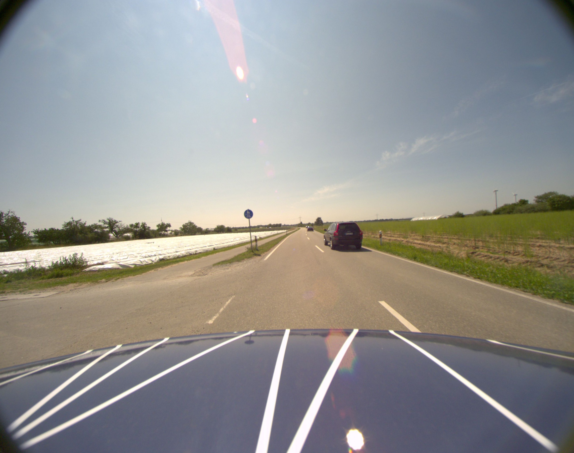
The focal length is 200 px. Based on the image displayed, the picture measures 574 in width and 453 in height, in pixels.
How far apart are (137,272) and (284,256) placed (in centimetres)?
734

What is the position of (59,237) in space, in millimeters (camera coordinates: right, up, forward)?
(-63052, -2302, 55482)

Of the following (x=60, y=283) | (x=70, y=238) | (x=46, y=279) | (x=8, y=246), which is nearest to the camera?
(x=60, y=283)

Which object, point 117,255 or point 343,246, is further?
point 117,255

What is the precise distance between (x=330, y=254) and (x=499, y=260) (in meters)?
7.02

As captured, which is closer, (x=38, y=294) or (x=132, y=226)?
(x=38, y=294)

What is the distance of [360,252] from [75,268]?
16.0 m

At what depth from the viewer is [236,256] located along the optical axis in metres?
13.4

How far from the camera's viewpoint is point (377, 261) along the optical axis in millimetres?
9045

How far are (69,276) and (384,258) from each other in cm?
1467

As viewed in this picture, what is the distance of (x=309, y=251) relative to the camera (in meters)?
12.9

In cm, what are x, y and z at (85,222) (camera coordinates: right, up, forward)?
(-6242, 204, 6203)

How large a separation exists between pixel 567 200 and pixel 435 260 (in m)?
109

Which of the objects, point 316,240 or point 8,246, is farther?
point 8,246

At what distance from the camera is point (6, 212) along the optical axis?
4741cm

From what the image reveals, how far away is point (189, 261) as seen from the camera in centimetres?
1248

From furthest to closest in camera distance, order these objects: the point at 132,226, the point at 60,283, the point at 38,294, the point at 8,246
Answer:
1. the point at 132,226
2. the point at 8,246
3. the point at 60,283
4. the point at 38,294

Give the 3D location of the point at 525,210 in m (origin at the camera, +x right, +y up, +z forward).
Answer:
(92.86, 7.08, 78.95)

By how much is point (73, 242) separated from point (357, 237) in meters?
87.2

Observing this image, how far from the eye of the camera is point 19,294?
7.00 meters

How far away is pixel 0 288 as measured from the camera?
782 cm

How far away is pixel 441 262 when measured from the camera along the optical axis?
830 centimetres

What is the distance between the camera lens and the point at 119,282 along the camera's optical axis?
7969 mm
